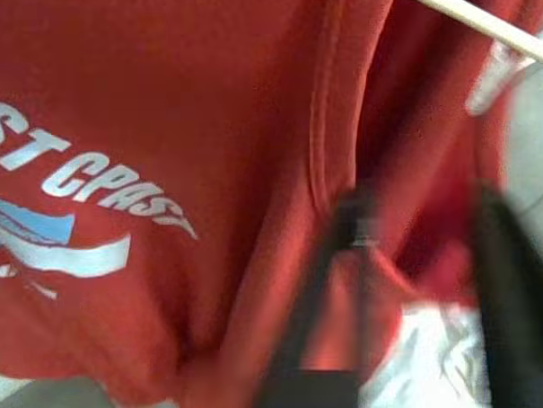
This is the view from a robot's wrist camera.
Input: Could you estimate how far the surface at (416, 341) is from the camera? Don't use digits.
Output: Sixty centimetres
Input: Find the depth of the surface at (422, 376). Don't use digits.
Output: Fifty-eight centimetres
Input: Tell me the distance from the camera to the surface at (50, 391). Don't use digits.
Output: Eighty-eight centimetres
Input: In this picture, how far from the camera is the surface at (430, 386)? Don't use digits.
Output: Fifty-eight centimetres
